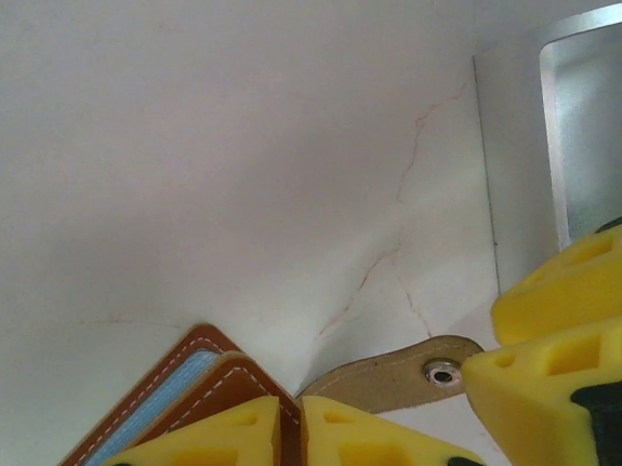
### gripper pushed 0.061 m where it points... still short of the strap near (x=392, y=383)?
No

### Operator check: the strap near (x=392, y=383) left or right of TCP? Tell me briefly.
Relative to the gripper, the strap near (x=392, y=383) is on the right.

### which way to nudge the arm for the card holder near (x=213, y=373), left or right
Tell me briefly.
With the gripper as reference, the card holder near (x=213, y=373) sits to the left.

